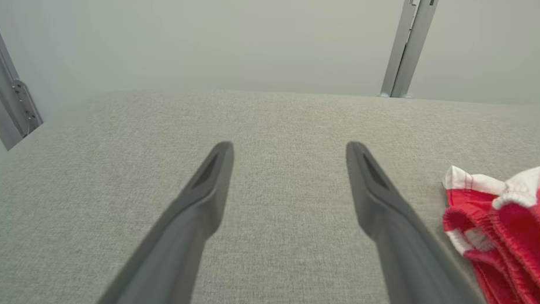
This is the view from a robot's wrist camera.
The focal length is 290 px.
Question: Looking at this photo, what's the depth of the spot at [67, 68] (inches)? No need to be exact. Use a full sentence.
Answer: The estimated depth of the spot at [67, 68] from the camera is 28 in.

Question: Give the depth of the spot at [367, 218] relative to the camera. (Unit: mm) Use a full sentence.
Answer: The spot at [367, 218] is at a depth of 84 mm.

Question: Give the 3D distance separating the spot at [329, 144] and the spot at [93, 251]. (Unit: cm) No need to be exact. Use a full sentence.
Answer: The spot at [329, 144] and the spot at [93, 251] sit about 24 cm from each other.

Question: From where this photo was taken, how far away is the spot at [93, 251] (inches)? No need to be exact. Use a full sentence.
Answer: The spot at [93, 251] is at a depth of 8 in.

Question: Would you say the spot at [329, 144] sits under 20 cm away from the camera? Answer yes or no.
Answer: No.

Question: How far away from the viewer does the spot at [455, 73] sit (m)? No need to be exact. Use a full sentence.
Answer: Relative to the camera, the spot at [455, 73] sits at a depth of 0.69 m.

